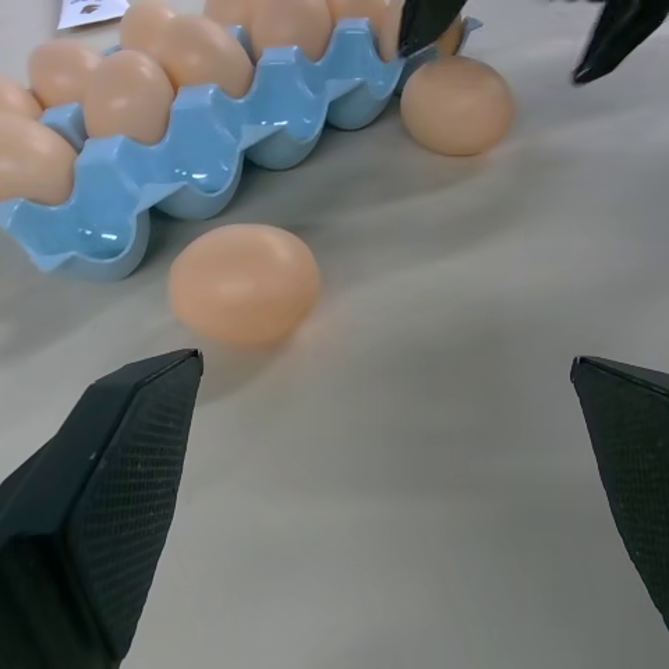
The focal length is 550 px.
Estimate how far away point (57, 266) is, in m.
0.194
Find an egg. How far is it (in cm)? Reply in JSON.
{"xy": [130, 96], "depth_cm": 21.3}
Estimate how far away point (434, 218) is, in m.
0.226
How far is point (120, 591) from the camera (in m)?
0.067
